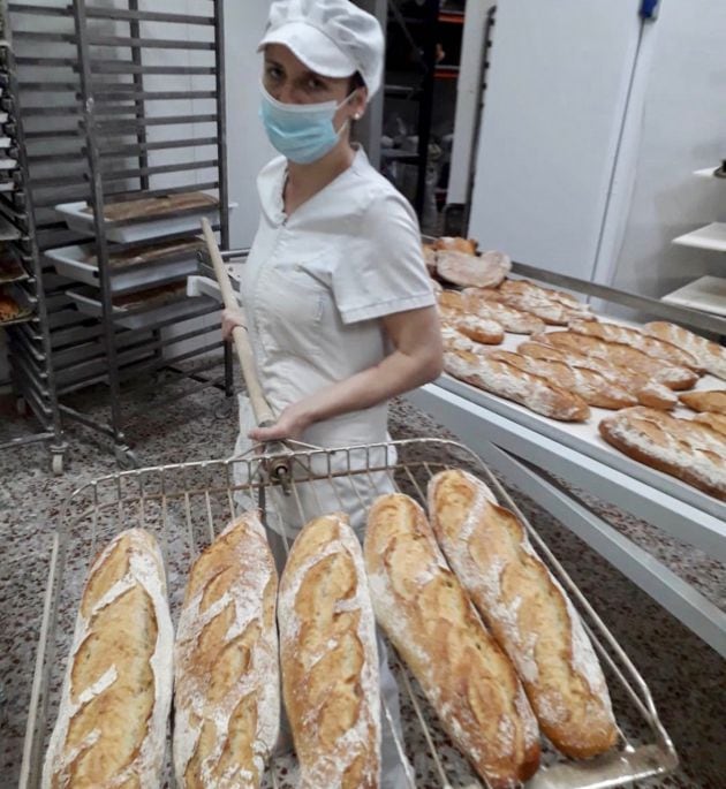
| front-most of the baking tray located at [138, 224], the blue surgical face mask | The blue surgical face mask. |
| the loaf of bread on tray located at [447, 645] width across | 0.10 meters. |
